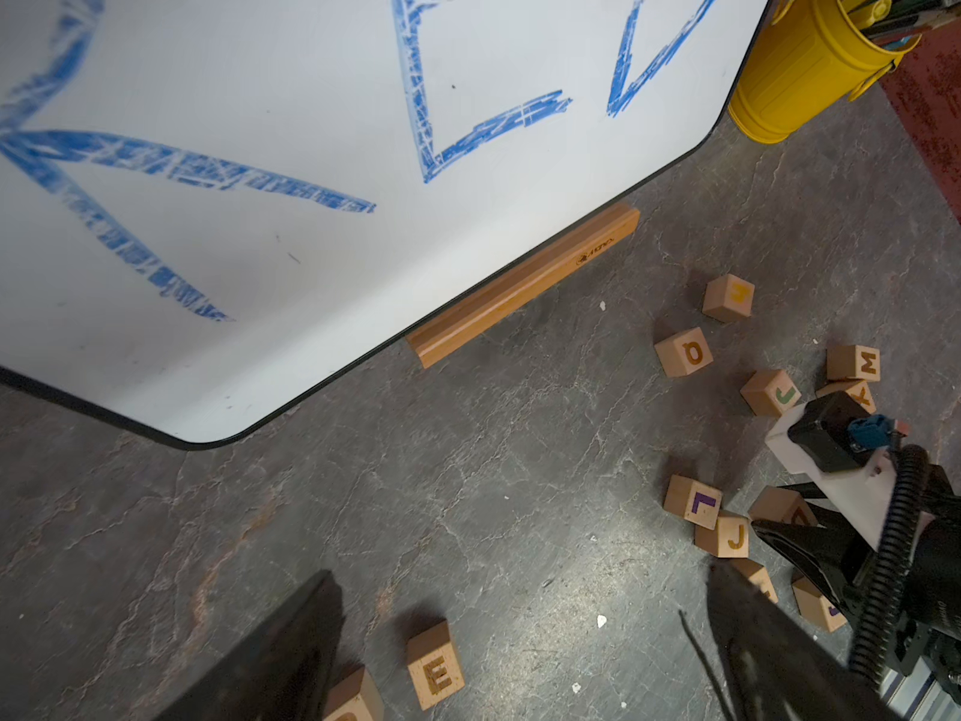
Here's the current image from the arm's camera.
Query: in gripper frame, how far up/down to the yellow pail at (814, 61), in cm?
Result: In the gripper frame, the vertical correction needed to align with the yellow pail at (814, 61) is 14.2 centimeters up.
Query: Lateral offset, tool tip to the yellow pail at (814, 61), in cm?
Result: With respect to the gripper tips, the lateral displacement of the yellow pail at (814, 61) is 24.0 centimeters to the right.
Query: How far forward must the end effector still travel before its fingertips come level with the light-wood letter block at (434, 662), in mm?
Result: For the fingertips to be even with the light-wood letter block at (434, 662), the arm must advance 90 millimeters.
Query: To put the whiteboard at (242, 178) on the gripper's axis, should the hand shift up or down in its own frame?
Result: For pointing at the whiteboard at (242, 178), the required vertical shift in the tool frame is up.
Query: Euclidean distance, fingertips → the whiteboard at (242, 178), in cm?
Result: The Euclidean distance from the gripper fingertips to the whiteboard at (242, 178) is 15.3 centimeters.
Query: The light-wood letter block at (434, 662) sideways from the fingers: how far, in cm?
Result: With respect to the gripper tips, the lateral displacement of the light-wood letter block at (434, 662) is 5.8 centimeters to the left.
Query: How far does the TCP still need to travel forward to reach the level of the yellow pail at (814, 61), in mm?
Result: The forward distance from the fingertips along the gripper's axis to the yellow pail at (814, 61) is 338 millimeters.
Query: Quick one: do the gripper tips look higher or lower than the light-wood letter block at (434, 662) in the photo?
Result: The gripper tips are higher in the photo.
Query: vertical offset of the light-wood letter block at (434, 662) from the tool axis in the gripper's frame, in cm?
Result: The up/down offset of the light-wood letter block at (434, 662) from the tool axis, in the gripper's own frame, is 19.7 centimeters down.
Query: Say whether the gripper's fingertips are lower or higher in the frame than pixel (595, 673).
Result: In the frame, the gripper's fingertips appear higher than pixel (595, 673).
